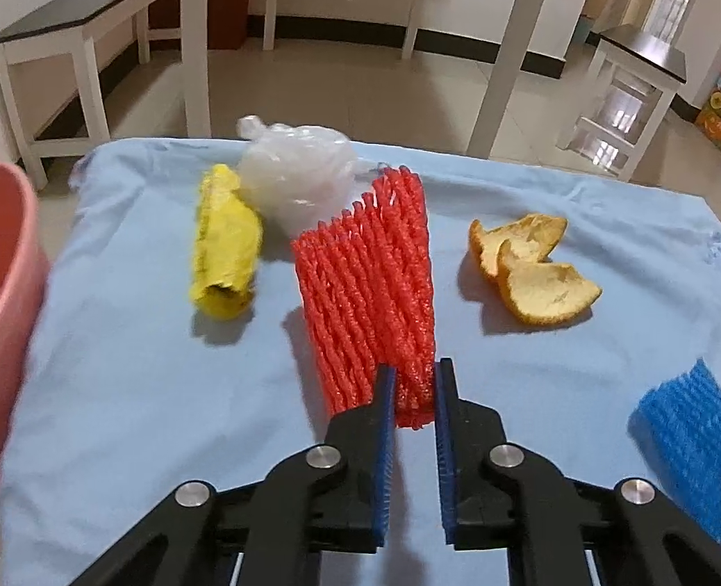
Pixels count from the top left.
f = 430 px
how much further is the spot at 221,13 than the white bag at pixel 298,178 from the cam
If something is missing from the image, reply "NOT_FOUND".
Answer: Roughly 119.7 centimetres farther from the camera.
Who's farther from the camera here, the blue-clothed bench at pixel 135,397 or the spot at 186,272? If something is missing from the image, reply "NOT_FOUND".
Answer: The spot at 186,272 is more distant.
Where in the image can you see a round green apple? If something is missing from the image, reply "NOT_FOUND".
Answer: NOT_FOUND
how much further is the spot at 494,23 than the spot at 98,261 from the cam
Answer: My estimate is 141.6 centimetres.
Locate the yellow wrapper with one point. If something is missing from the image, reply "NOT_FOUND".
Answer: 225,245
